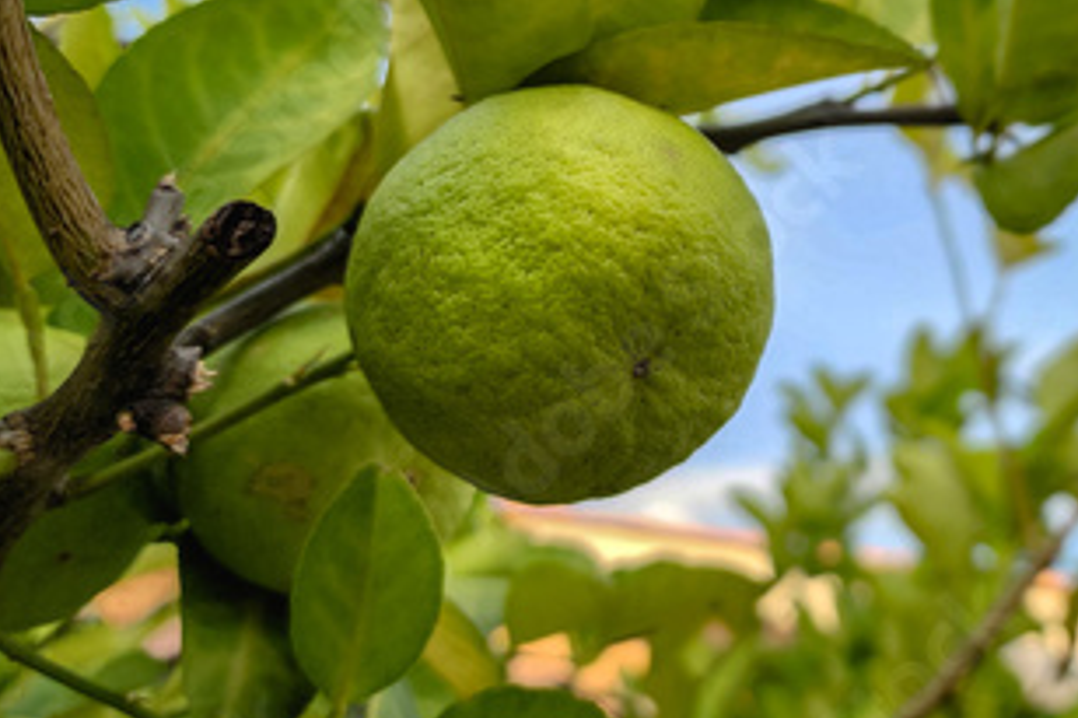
The real width of the green lime fruit located at (x=561, y=292) is roughly 6.1 cm.
The depth of the dark green leaf located at (x=736, y=50) is 29.6 cm.
